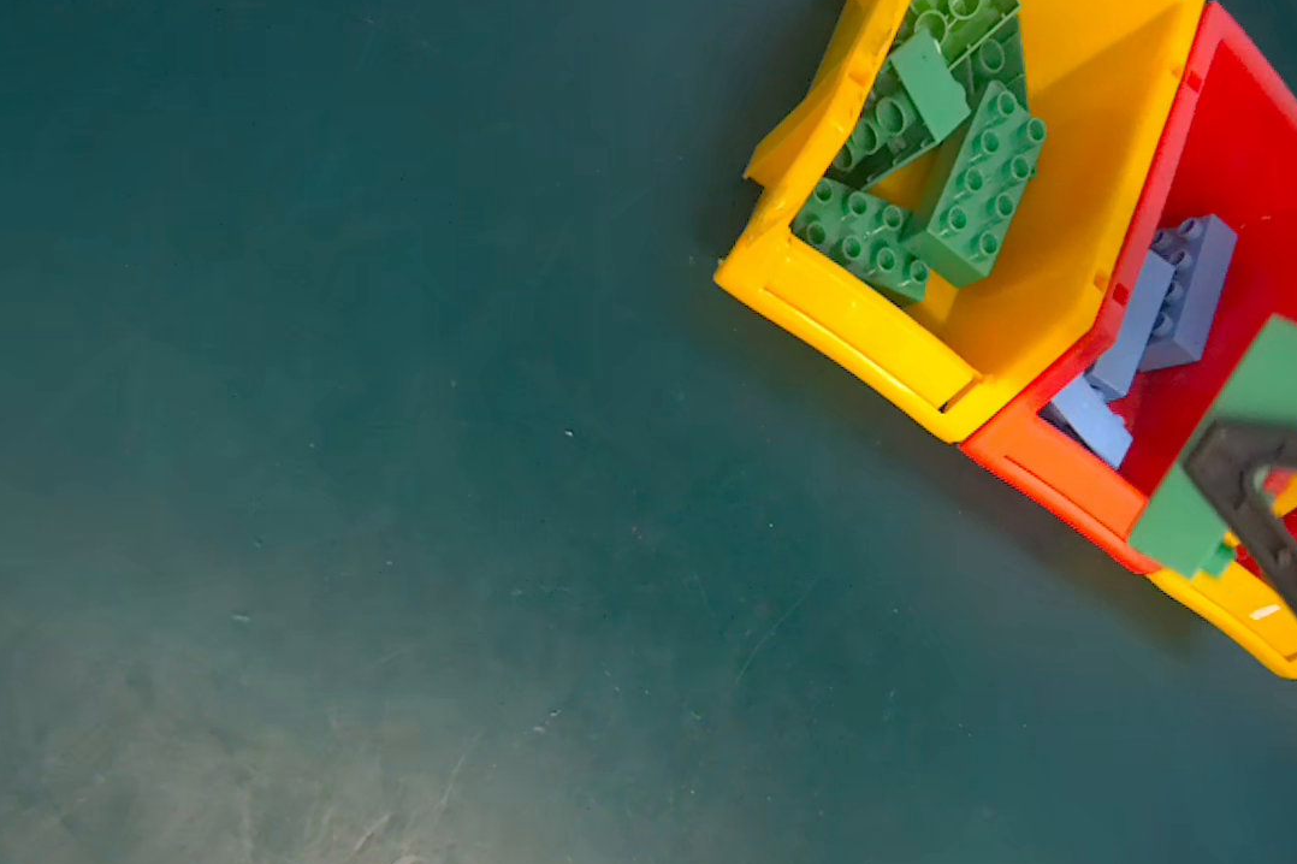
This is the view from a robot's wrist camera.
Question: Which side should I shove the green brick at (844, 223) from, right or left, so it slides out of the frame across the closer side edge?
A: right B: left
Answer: B: left

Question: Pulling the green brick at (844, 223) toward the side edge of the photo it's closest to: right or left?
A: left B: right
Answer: B: right

